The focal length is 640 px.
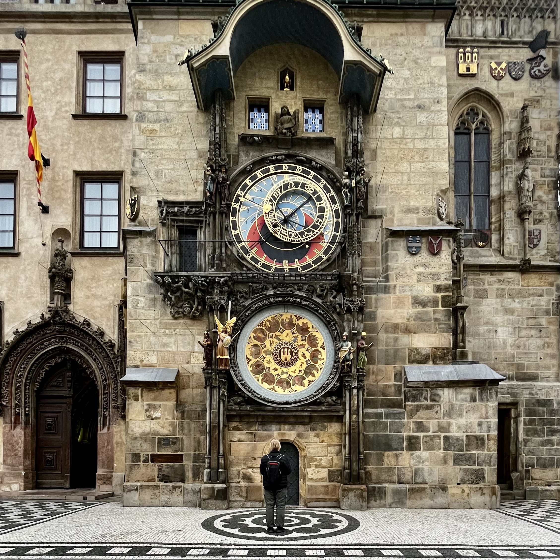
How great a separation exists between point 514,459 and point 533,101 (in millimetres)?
8208

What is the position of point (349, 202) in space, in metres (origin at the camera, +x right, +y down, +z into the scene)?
(1.33, -1.49, 12.37)

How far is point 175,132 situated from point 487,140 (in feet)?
24.7

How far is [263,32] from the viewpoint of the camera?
1263cm

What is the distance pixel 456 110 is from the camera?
1516 cm

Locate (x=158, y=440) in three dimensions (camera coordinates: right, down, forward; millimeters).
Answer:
(-2249, 2963, 11828)

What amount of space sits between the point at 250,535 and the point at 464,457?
4554 mm

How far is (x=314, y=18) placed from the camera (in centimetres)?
1218

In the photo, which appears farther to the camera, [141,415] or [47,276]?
[47,276]

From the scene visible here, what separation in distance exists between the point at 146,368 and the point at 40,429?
4.38 m

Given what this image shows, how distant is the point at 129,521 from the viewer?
10148mm

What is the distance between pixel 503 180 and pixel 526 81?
2.44 meters

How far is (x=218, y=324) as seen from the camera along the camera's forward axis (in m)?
11.7

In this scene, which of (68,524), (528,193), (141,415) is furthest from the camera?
(528,193)

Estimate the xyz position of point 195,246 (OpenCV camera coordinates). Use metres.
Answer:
(-1.68, -0.67, 12.69)

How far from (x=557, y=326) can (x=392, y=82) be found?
21.7 feet

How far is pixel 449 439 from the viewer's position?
1169 centimetres

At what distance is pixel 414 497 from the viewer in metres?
11.6

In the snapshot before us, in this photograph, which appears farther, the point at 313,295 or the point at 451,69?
the point at 451,69

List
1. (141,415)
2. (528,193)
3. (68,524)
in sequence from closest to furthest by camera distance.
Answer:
1. (68,524)
2. (141,415)
3. (528,193)

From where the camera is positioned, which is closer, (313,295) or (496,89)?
(313,295)

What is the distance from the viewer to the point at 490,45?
15.1 meters

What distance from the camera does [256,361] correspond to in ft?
39.4
